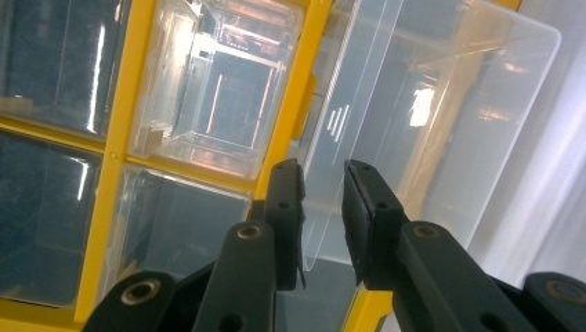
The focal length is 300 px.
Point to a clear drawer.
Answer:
[415, 125]

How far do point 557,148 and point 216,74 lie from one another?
0.613 feet

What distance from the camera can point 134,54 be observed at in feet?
0.541

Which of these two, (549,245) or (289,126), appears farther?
(289,126)

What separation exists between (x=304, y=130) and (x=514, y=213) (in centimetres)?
12.2

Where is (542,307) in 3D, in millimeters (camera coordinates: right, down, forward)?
(42, 24, 51)

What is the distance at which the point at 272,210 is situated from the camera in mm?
74

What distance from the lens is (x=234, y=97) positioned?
19.6 cm

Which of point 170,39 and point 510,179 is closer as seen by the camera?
point 510,179

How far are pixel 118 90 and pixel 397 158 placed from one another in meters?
0.174

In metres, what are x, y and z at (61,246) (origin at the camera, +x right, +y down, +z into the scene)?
(-0.184, 0.064, 0.236)

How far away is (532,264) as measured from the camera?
0.133 metres

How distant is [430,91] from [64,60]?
0.256 metres

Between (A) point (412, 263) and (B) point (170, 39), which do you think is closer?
(A) point (412, 263)

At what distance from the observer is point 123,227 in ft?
0.609

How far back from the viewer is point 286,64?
191mm

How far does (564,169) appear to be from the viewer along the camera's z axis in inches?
5.11

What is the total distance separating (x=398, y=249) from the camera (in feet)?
0.224
